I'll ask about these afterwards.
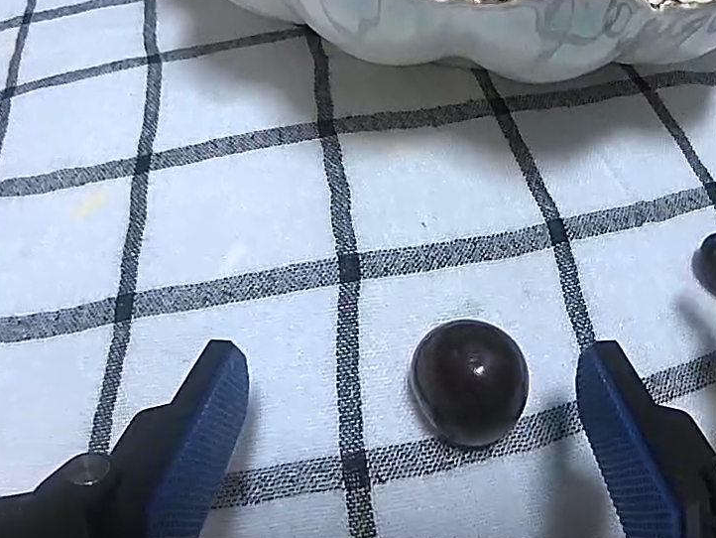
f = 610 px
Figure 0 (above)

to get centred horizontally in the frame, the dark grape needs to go left.
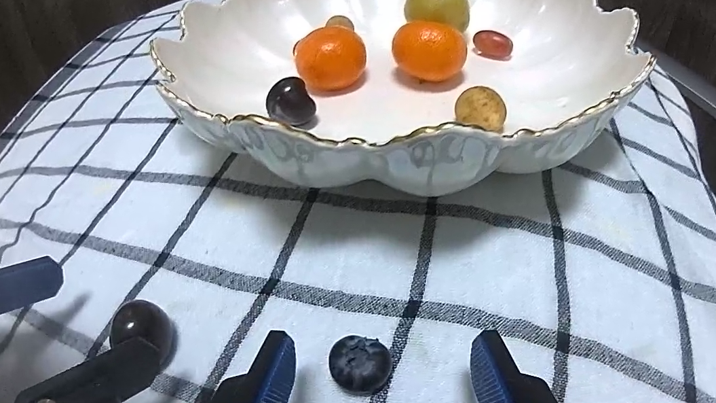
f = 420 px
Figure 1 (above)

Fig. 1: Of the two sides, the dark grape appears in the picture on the left.
